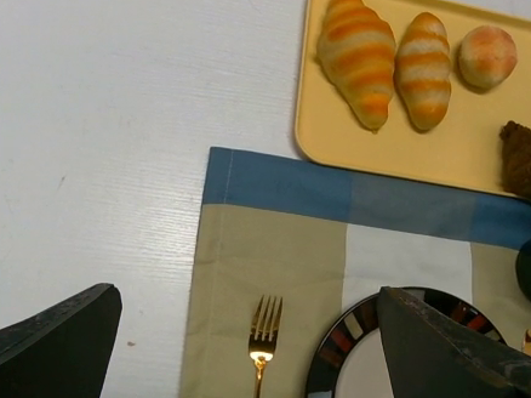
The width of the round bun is 7 centimetres.
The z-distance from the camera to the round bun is 51 centimetres.
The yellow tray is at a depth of 53 centimetres.
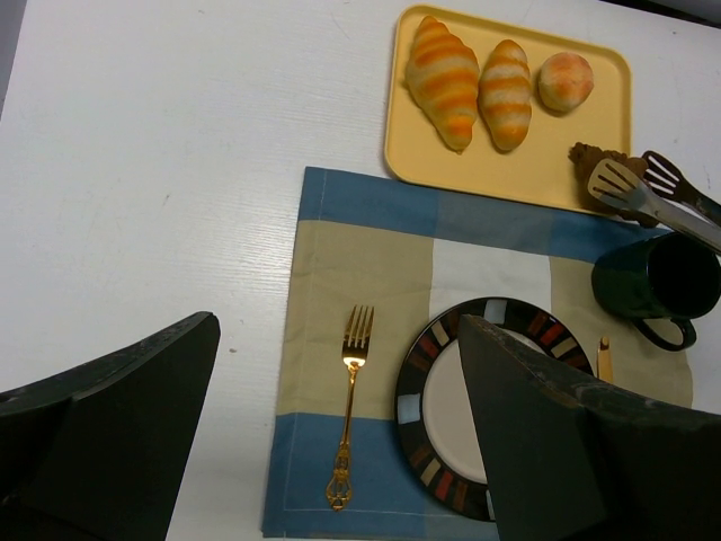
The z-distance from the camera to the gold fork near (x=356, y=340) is 45 centimetres.
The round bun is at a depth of 51 centimetres.
